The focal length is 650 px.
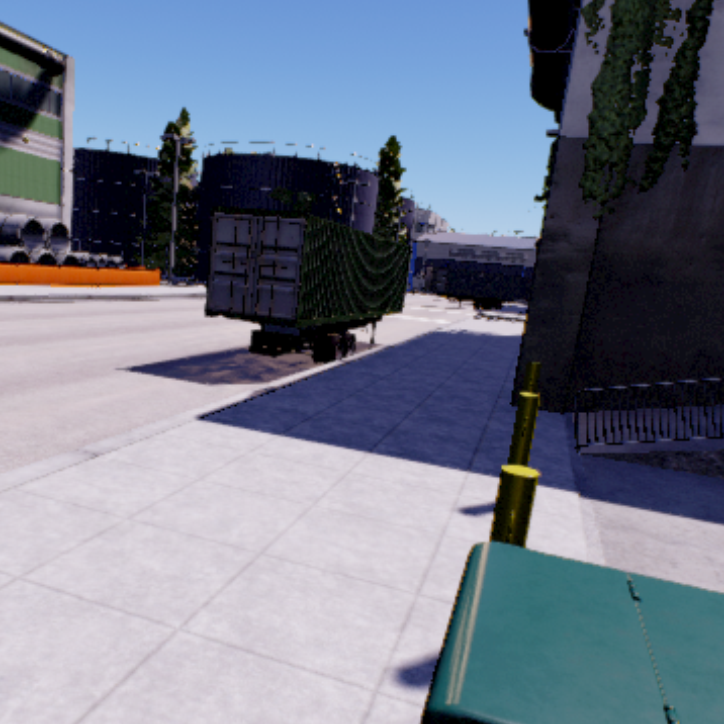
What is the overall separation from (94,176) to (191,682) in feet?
237

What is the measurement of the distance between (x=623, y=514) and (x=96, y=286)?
35249 millimetres

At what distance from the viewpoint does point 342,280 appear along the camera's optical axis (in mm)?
16987

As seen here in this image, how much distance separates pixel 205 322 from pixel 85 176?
50.5 m

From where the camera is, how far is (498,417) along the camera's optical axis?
11682 mm

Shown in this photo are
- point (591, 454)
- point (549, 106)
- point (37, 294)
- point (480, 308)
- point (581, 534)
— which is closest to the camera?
point (581, 534)

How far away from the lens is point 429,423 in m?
10.5

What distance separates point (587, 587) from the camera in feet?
8.96

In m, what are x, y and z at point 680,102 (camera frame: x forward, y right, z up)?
(12.24, 5.36, 4.39)

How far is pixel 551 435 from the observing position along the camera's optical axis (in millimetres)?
10697

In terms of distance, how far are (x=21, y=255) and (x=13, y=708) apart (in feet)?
123

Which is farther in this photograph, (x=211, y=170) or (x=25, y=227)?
(x=211, y=170)

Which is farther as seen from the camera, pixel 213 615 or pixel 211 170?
pixel 211 170

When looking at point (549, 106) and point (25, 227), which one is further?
point (25, 227)

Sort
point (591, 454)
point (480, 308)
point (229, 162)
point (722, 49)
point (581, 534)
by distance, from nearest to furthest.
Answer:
point (581, 534)
point (591, 454)
point (722, 49)
point (229, 162)
point (480, 308)

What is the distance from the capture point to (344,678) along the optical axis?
3542 mm

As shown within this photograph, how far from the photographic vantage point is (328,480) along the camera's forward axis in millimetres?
7009

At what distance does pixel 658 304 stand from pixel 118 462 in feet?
33.5

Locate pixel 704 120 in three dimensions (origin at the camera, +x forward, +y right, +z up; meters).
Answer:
(12.28, 5.79, 4.09)

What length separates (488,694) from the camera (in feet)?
6.20

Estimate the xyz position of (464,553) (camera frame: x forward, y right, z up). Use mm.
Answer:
(5545, 845, -1648)

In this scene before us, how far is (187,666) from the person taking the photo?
3416 mm

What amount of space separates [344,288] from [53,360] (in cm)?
751
